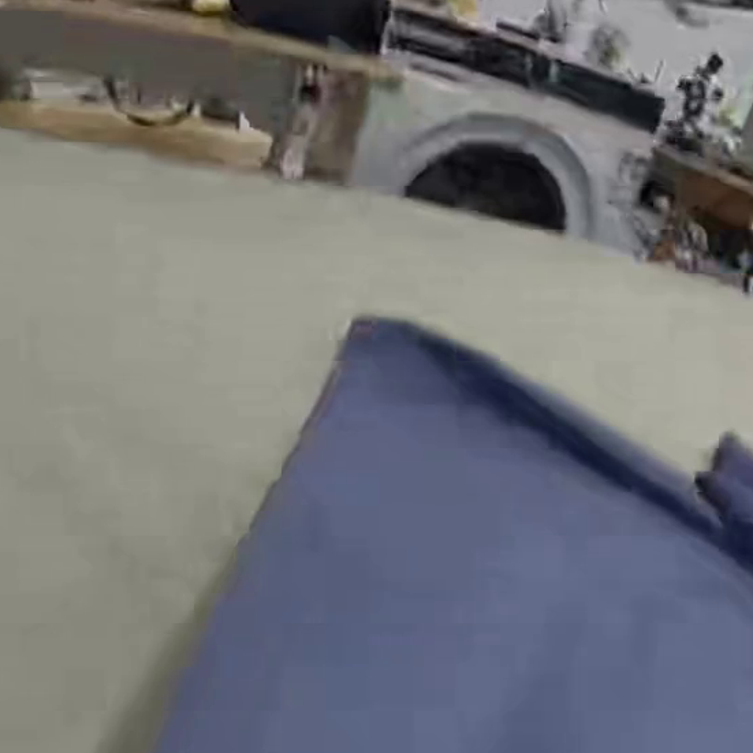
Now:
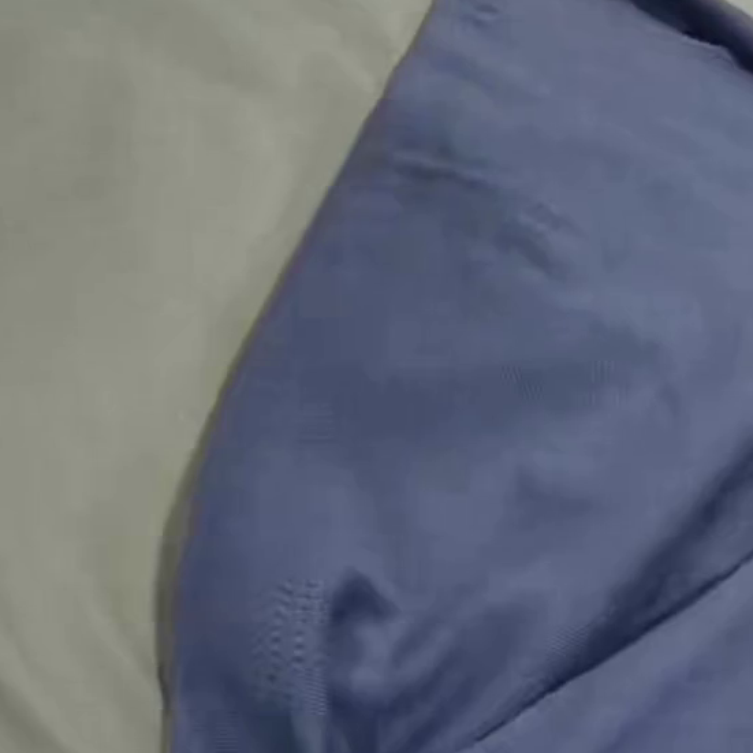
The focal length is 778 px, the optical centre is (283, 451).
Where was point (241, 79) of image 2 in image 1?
[145, 595]
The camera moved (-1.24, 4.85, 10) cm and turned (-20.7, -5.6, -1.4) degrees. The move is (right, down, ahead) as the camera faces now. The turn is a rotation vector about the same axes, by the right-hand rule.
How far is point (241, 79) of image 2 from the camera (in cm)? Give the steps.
In image 1: (145, 595)
Lens distortion: too large to triangulate
Depth ~ 19.8 cm
